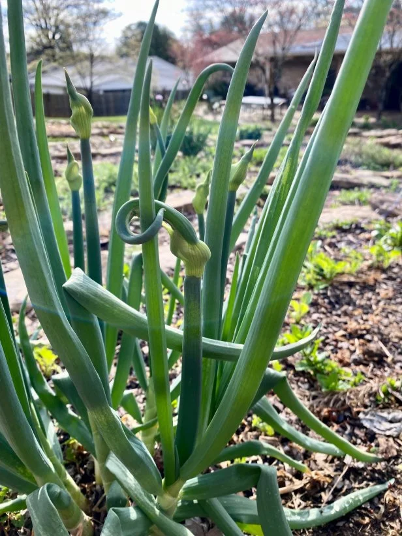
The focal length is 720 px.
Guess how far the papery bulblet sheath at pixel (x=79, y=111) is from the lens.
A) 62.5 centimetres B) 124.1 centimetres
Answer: A) 62.5 centimetres
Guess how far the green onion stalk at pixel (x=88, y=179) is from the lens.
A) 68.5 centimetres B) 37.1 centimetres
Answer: A) 68.5 centimetres
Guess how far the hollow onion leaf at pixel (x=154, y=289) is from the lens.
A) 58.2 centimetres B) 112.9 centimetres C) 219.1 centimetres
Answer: A) 58.2 centimetres
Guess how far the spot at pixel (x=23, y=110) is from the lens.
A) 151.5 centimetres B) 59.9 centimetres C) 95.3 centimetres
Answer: B) 59.9 centimetres
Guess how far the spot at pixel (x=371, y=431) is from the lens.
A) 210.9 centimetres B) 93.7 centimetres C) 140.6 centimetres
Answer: B) 93.7 centimetres
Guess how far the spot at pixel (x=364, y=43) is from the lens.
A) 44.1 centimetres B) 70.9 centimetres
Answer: A) 44.1 centimetres
